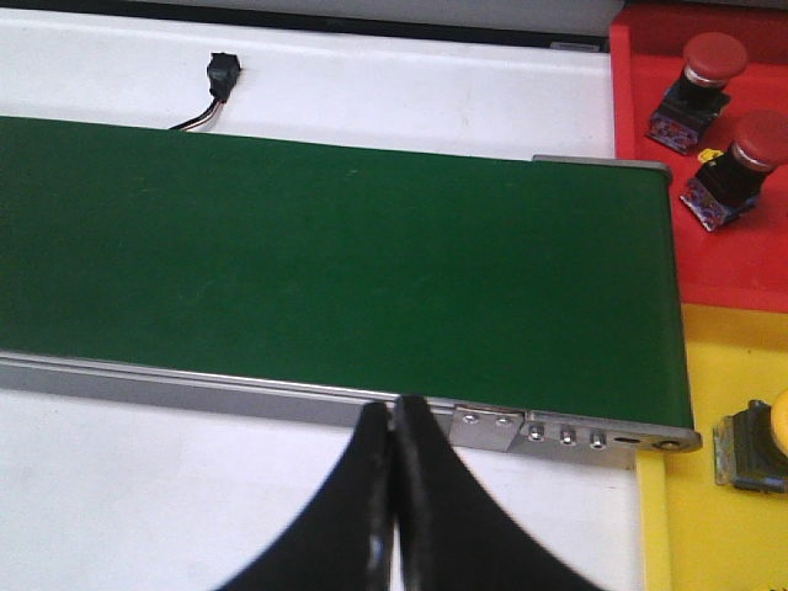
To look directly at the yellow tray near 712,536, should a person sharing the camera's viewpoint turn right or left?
Right.
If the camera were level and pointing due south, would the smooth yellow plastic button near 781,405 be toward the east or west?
West.
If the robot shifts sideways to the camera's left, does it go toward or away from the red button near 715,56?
Away from.
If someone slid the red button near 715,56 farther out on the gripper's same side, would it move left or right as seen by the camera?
Right.
